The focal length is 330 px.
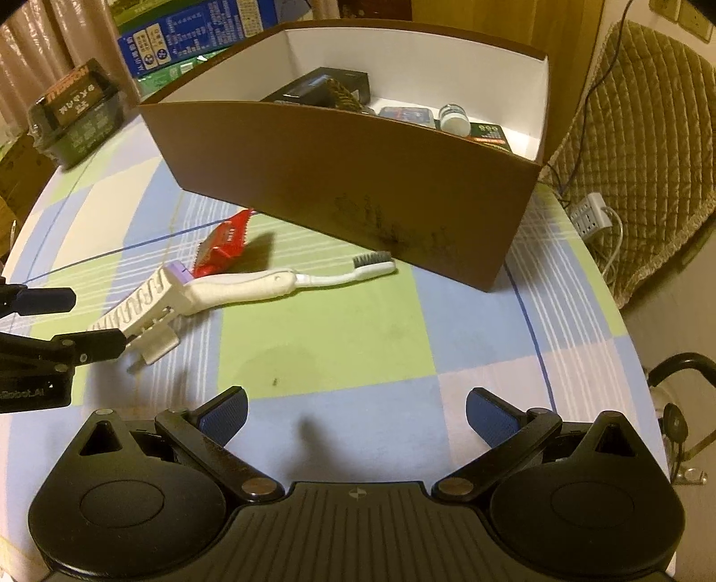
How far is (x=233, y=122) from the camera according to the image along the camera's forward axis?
19.7cm

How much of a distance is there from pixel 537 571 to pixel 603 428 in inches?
2.04

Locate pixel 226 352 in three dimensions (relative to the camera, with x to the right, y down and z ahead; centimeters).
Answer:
(-9.4, 3.0, 22.5)

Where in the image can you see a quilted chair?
(645,134)

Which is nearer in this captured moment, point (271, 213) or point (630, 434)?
point (630, 434)

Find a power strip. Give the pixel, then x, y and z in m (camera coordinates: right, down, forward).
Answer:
(591, 215), at (0.452, -0.182, 0.513)

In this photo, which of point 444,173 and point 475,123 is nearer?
point 444,173

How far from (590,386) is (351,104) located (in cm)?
33.3

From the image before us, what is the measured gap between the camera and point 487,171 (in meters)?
0.146

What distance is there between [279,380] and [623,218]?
0.727 m

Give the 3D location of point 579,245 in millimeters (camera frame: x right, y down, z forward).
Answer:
(196, -57, 245)

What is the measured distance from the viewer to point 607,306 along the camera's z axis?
0.213 metres

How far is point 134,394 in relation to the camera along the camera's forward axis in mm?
212

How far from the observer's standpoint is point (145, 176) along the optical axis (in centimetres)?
35.5

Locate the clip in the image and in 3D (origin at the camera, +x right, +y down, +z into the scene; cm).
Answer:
[139,309], at (-15.4, 0.0, 20.1)

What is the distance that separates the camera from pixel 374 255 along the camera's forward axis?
24.1 cm

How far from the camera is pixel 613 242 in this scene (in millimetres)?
571

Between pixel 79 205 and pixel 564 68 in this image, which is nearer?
pixel 79 205

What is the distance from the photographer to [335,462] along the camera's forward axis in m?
0.182

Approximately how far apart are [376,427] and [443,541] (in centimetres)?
15.2
